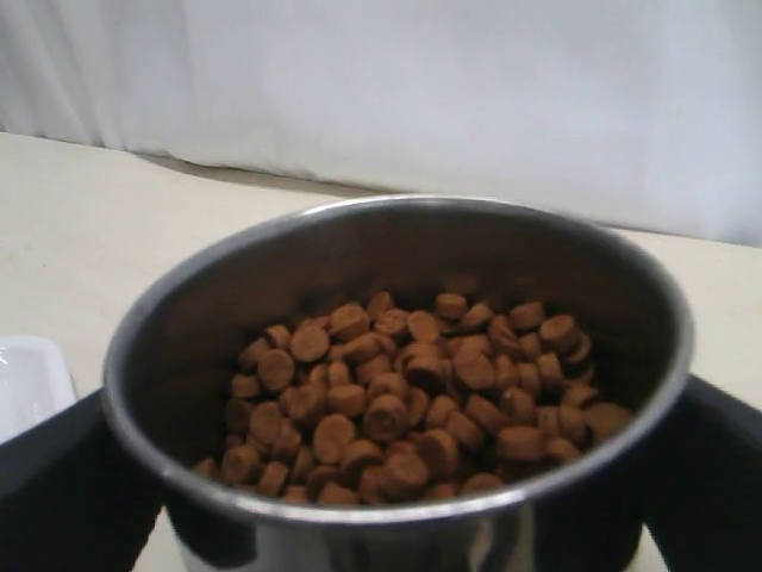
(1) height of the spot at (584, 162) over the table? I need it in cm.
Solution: Measured up from the table, the spot at (584, 162) is at 3.1 centimetres.
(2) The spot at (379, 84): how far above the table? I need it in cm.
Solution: Measured up from the table, the spot at (379, 84) is at 6.8 centimetres.
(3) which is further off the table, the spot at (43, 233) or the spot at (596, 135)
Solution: The one that's higher is the spot at (596, 135).
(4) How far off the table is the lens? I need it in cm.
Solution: The camera is 12.3 centimetres above the table.
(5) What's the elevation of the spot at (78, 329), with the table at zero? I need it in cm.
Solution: Measured up from the table, the spot at (78, 329) is at 0.0 centimetres.
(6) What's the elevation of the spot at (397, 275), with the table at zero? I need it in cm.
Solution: Measured up from the table, the spot at (397, 275) is at 6.0 centimetres.
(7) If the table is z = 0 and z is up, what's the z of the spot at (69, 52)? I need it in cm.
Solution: Measured up from the table, the spot at (69, 52) is at 8.5 centimetres.
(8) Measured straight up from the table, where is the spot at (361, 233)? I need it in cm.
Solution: Measured up from the table, the spot at (361, 233) is at 7.1 centimetres.
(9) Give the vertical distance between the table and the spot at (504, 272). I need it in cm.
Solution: Relative to the table, the height of the spot at (504, 272) is 6.2 centimetres.
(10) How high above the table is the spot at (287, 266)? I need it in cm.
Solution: The spot at (287, 266) is 6.7 centimetres above the table.
